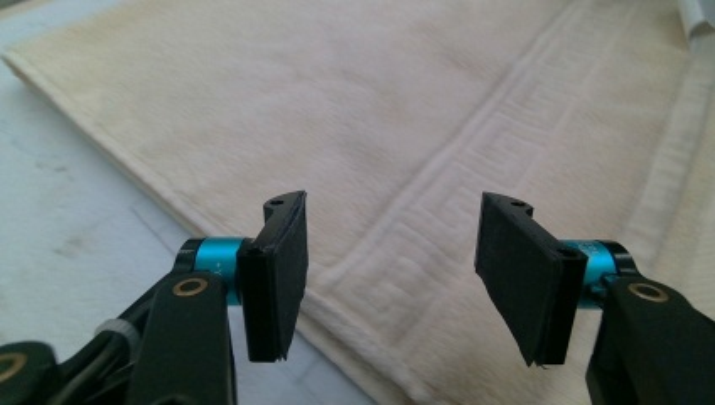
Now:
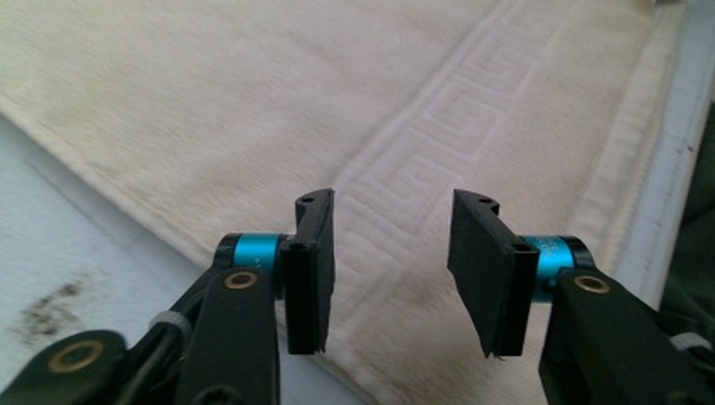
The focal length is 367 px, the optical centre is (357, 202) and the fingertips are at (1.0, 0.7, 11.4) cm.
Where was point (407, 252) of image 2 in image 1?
[454, 278]
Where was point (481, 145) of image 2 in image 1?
[523, 179]
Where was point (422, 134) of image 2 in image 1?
[466, 168]
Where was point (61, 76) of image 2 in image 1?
[151, 118]
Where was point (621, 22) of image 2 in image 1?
[656, 57]
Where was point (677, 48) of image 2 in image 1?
out of view
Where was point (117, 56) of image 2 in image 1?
[198, 100]
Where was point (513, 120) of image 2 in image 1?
[553, 155]
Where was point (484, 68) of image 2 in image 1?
[524, 106]
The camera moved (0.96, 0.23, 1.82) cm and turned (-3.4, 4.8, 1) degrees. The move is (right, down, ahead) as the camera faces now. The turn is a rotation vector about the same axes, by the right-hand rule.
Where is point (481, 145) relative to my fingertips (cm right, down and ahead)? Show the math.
Same point in image 1: (523, 179)
Lens distortion: small, but there's too little parallax to triangulate reliably
Depth ≈ 17.3 cm
Right of the camera = (x - centre x) × depth / focal length = (481 - 357) × 17.3 / 367 = 5.8 cm
Down from the camera = (y - centre y) × depth / focal length = (145 - 202) × 17.3 / 367 = -2.7 cm
Offset = (right, down, depth) - fingertips = (5.8, -2.7, 17.3) - (1.0, 0.7, 11.4) = (4.8, -3.4, 5.9) cm
Between the fingers? no
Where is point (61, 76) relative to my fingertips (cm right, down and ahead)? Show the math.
Same point in image 1: (151, 118)
Lens distortion: small
With the camera's turn undone = (151, 118) rotated by (3.4, -4.8, -1) degrees = (103, 94)
Parallax in x = 103 - 61 = 42 px
Pixels from centre = 103 - 357 = -254 px
Depth = (focal length × move right - pixels from centre × move ahead) / parallax = (367 × 0.96 - (-254) × 1.82) / 42 = (352.32 - (-462.28)) / 42 = 814.6 / 42 = 19.4 cm
Right of the camera ≈ -15.8 cm
Down from the camera ≈ -6.7 cm
Offset = (right, down, depth) - fingertips = (-15.8, -6.7, 19.4) - (1.0, 0.7, 11.4) = (-16.8, -7.4, 8.0) cm
Between the fingers? no
